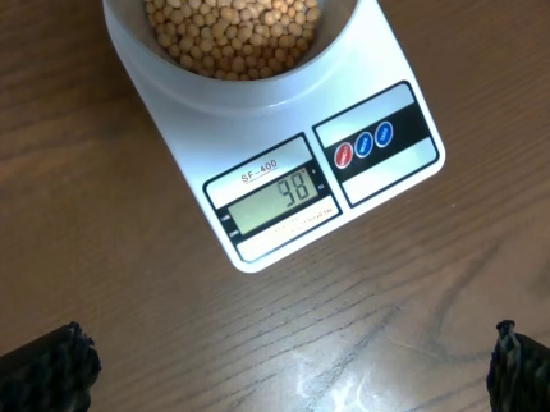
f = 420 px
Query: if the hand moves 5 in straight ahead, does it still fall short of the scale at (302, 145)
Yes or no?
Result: Yes
